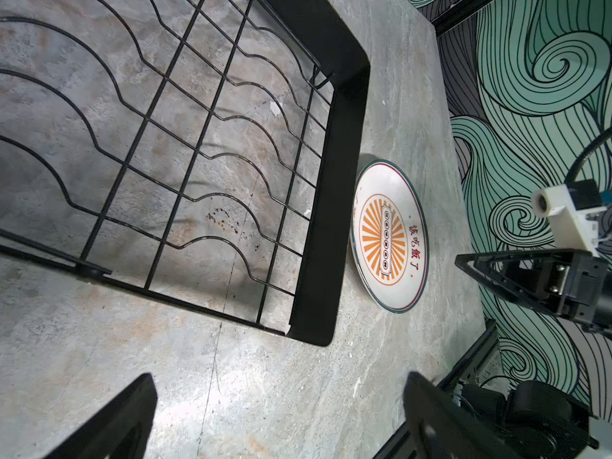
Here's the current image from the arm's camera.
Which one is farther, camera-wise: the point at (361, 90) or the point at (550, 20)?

point at (550, 20)

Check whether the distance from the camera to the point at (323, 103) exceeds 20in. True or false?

False.

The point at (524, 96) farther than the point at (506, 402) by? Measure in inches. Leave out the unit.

8.6

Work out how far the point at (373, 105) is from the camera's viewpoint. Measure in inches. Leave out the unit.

16.8

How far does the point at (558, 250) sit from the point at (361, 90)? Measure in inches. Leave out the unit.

9.8

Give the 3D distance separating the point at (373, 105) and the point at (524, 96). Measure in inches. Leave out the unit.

17.6

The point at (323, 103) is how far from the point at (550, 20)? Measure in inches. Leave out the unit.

24.1

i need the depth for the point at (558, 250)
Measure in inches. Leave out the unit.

11.3

